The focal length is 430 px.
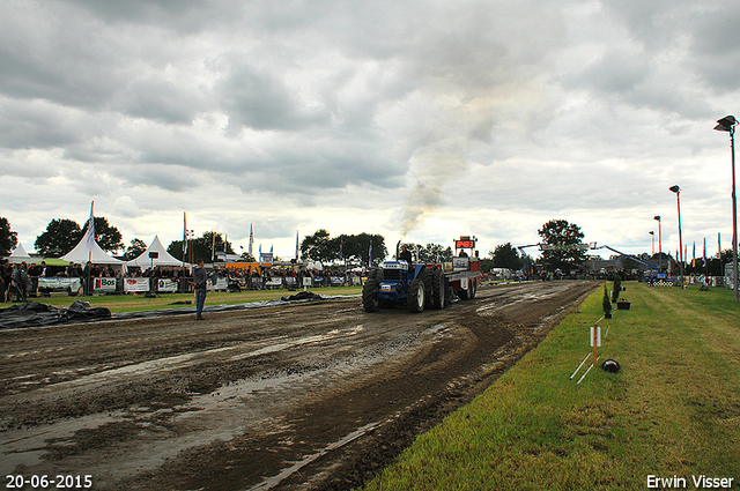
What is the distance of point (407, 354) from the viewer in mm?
7824

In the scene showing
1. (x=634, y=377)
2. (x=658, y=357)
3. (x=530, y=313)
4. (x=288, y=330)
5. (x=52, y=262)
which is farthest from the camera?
(x=52, y=262)

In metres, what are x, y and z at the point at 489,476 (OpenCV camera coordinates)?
(0.88, 1.70, 3.15)

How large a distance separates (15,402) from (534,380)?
6226mm

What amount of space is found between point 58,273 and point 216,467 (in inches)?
1019

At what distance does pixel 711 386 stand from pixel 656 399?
1.10m

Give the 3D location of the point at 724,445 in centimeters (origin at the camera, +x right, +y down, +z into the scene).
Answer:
(302, 170, 365)

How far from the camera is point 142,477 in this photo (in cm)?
319

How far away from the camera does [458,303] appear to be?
19266mm

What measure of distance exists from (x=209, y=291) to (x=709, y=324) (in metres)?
25.6

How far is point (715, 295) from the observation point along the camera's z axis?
22.8m

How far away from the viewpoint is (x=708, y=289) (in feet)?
96.4

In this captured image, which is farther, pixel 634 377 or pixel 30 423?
pixel 634 377

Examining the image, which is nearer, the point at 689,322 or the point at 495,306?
the point at 689,322

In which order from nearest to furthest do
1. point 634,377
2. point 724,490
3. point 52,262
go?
1. point 724,490
2. point 634,377
3. point 52,262

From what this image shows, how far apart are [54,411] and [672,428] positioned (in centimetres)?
617

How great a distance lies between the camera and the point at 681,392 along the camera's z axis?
5086 mm

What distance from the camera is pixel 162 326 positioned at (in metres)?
11.0

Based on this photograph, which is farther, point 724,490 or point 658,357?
point 658,357

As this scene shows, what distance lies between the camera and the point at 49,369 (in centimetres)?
629

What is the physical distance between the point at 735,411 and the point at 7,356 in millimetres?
10177

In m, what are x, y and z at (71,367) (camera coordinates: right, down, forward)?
(-4.45, 1.83, 6.39)

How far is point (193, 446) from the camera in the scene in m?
3.75
